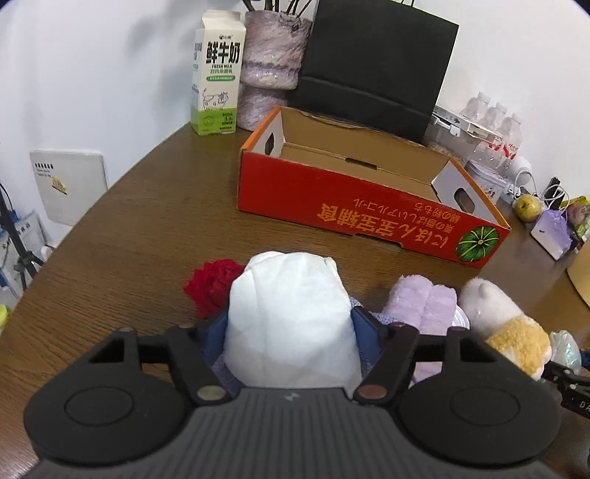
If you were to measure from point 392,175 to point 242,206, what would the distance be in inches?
11.95

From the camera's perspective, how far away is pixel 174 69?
0.502 meters

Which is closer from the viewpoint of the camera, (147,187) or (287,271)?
(287,271)

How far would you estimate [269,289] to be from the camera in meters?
0.142

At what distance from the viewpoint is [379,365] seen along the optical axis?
7.3 centimetres

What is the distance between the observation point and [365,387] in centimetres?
6.2

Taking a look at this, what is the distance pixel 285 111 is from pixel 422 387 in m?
0.449

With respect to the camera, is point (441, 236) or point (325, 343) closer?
point (325, 343)

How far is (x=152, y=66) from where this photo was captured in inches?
19.35

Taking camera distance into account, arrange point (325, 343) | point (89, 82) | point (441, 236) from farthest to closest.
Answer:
1. point (89, 82)
2. point (441, 236)
3. point (325, 343)

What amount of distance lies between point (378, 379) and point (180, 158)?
393 mm

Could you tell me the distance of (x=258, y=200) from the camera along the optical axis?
281mm

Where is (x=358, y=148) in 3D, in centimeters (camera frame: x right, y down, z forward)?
(11.5, -16.7, 44.9)

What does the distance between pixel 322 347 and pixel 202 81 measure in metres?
0.438

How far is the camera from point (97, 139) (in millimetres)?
614

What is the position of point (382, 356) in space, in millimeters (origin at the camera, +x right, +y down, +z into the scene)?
(28, 35, 78)

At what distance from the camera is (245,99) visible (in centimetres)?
46.5
